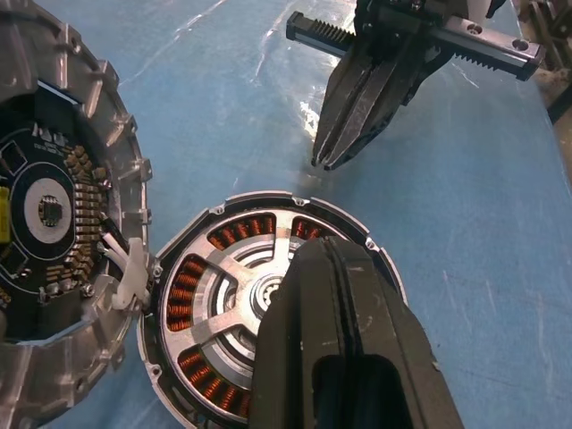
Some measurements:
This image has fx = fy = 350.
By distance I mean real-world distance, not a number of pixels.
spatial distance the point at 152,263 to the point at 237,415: 2 inches
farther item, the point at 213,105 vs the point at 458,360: the point at 213,105
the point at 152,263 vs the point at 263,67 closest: the point at 152,263
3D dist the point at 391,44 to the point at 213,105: 5 inches
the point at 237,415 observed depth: 4 inches
